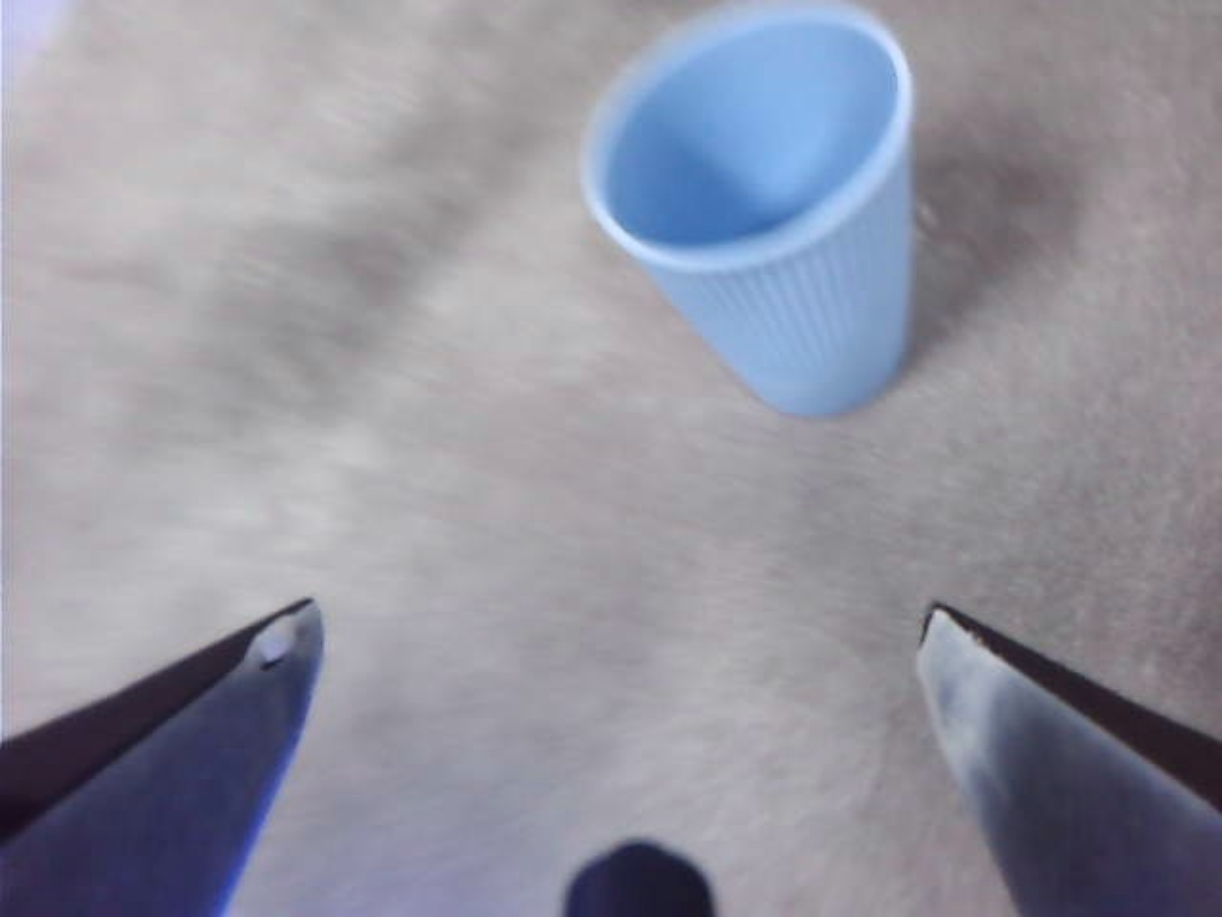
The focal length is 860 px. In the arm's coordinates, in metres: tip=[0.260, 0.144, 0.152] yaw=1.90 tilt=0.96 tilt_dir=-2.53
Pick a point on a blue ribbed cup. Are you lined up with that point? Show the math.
Blue ribbed cup: pixel (745, 163)
Spot straight below the gripper: (797, 783)
Gap right in the image ≈ 0.015 m, after correcting for the viewing angle (in raw pixels, the point is left of the landing spot)
Gap up in the image ≈ 0.166 m
Image right, in the arm's axes = (cos(yaw), sin(yaw)) = (cos(1.90), sin(1.90)) = (-0.323, 0.946)
Image up, in the arm's axes = (-sin(yaw), cos(yaw)) = (-0.946, -0.323)
Move = gap right × image right + gap up × image up = 0.015 × (-0.323, 0.946) + 0.166 × (-0.946, -0.323) = (-0.162, -0.039) m
Target = tip + move = (0.260, 0.144) + (-0.162, -0.039) = (0.098, 0.105) m
Length of the move = √((-0.162)² + (-0.039)²) = 0.167 m
Lined up (within 0.02 m)? 0.167 ≥ 0.02, so no
